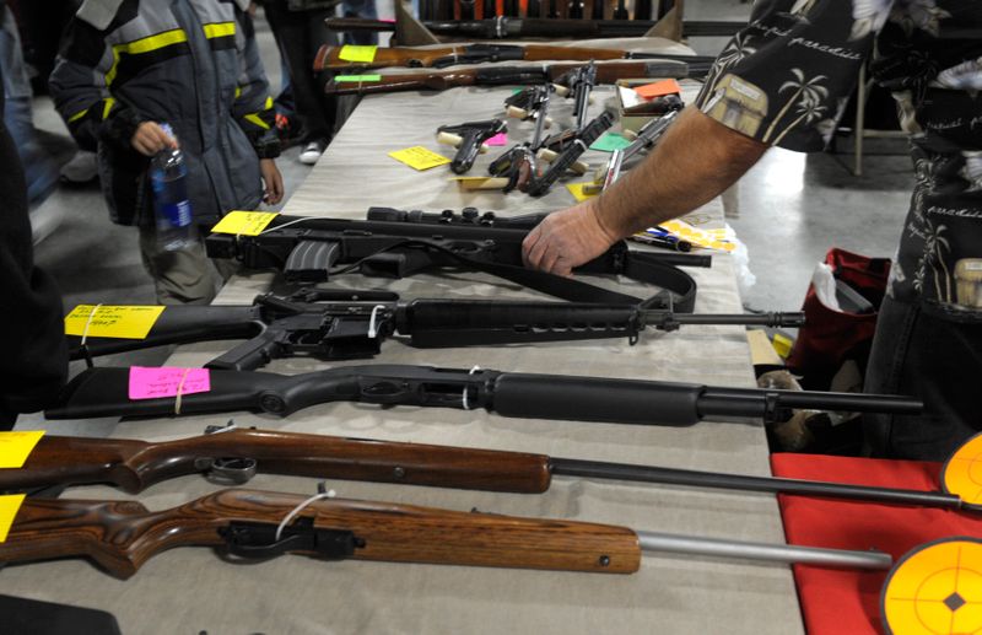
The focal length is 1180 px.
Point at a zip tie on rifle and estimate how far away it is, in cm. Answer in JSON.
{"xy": [301, 509], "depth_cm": 112.6}
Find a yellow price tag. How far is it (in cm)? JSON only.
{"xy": [112, 321], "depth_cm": 145.1}
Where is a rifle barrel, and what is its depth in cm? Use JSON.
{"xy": [751, 484], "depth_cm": 115.5}
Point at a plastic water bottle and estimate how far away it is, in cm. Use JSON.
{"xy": [171, 198], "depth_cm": 205.3}
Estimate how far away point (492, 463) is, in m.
1.187
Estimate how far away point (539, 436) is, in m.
1.286
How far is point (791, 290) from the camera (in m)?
2.758
